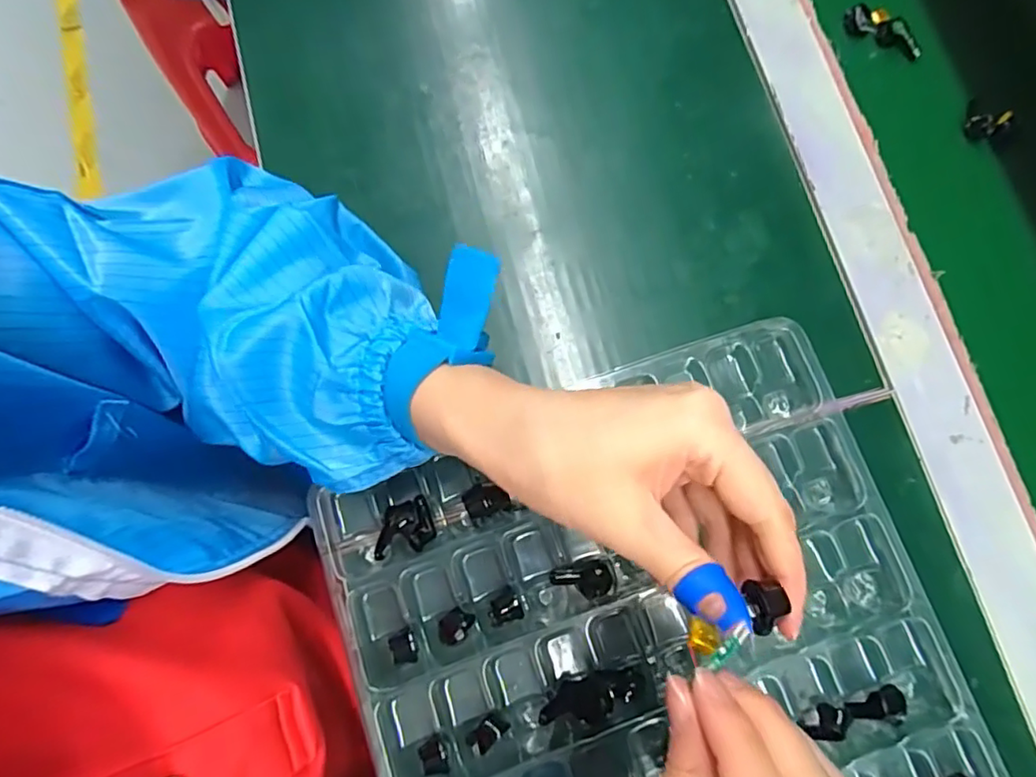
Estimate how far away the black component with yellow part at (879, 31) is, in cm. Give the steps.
Opposite edges: (843, 16), (921, 50)
True size ≈ 5.3 cm
Apparent size = sqrt((921 - 843)^2 + (50 - 16)^2) = 85 px
Focal length ≈ 590 px
Depth = focal length * true size / apparent size = 590 * 5.3 / 85 = 36.8 cm
